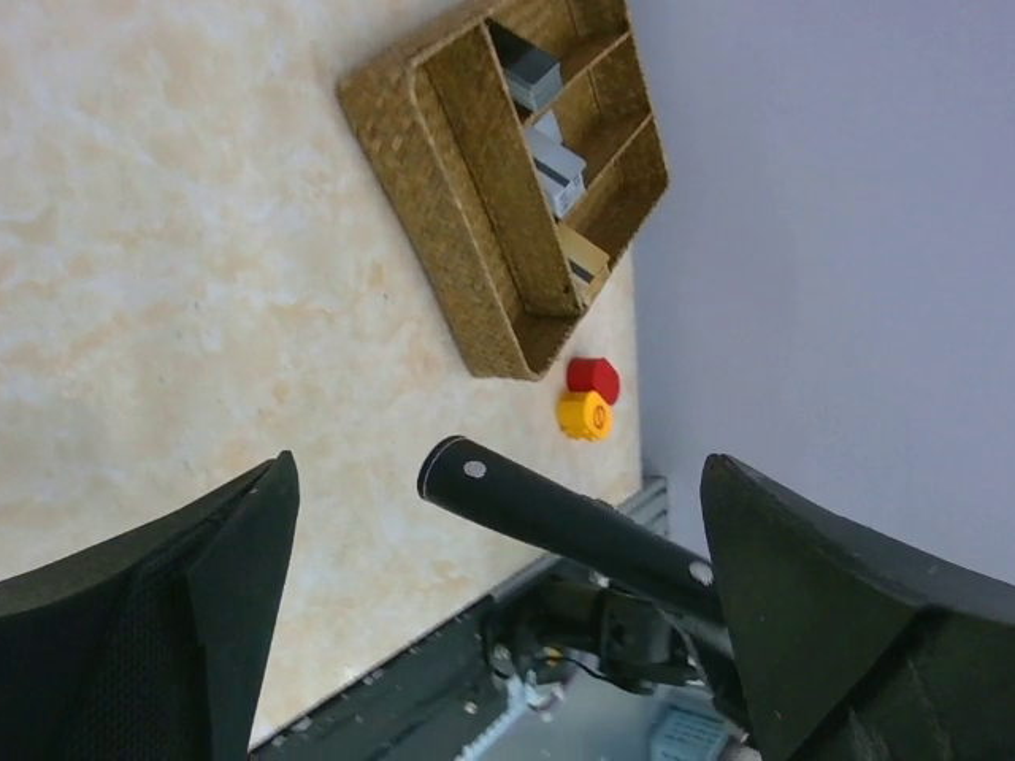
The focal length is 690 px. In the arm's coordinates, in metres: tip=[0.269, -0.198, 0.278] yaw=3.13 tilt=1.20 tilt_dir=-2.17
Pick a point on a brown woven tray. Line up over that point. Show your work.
Brown woven tray: at (460, 222)
Going straight down, the gripper lands at: (3, 427)
Gap right in the image ≈ 0.242 m
Gap up in the image ≈ 0.131 m
Image right, in the arm's axes = (cos(yaw), sin(yaw)) = (cos(3.13), sin(3.13)) = (-1.000, 0.012)
Image up, in the arm's axes = (-sin(yaw), cos(yaw)) = (-0.012, -1.000)
Move = gap right × image right + gap up × image up = 0.242 × (-1.000, 0.012) + 0.131 × (-0.012, -1.000) = (-0.244, -0.128) m
Target = tip + move = (0.269, -0.198) + (-0.244, -0.128) = (0.025, -0.326) m
Length of the move = √((-0.244)² + (-0.128)²) = 0.276 m
Lined up before moving (within 0.02 m)? 0.276 ≥ 0.02, so no
